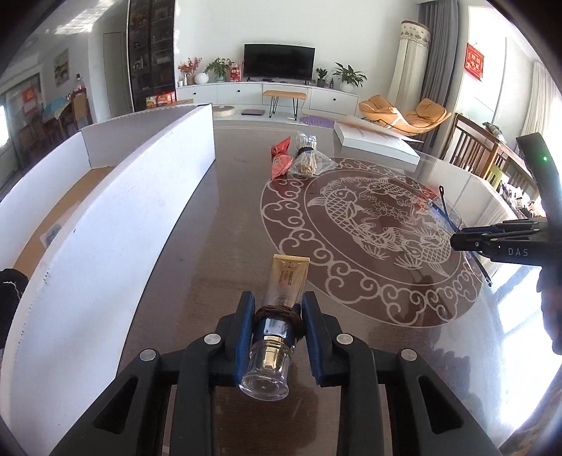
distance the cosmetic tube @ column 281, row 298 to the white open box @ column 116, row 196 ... 13.3 centimeters
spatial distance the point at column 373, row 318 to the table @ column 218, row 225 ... 18.7 centimeters
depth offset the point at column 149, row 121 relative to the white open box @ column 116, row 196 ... 14.9 centimeters
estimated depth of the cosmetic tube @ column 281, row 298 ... 12.5 centimeters
